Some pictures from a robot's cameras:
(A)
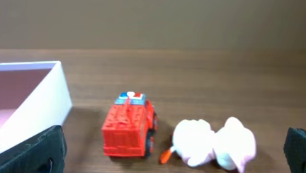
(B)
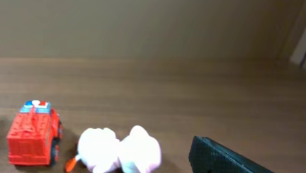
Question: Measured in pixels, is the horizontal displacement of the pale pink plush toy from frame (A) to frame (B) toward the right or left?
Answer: Left

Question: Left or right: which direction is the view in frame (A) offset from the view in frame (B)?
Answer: Left

